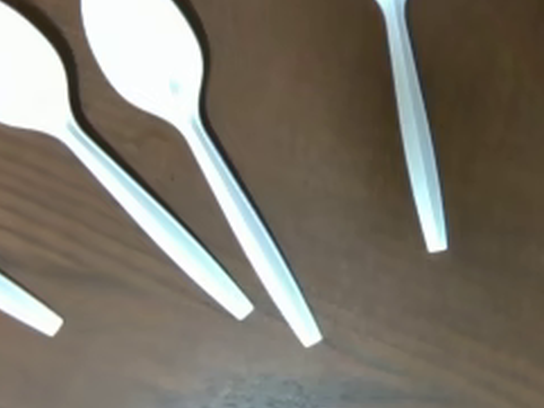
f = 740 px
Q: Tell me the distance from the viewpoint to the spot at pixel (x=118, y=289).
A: 31.2 cm
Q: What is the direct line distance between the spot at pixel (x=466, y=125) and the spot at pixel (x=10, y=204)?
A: 18.4 cm
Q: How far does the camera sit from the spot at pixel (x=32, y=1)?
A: 32.6 cm
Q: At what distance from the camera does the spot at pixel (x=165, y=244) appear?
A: 30.9 cm
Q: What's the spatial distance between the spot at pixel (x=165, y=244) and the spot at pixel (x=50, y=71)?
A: 8.0 cm
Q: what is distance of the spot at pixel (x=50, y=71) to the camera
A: 31.6 cm
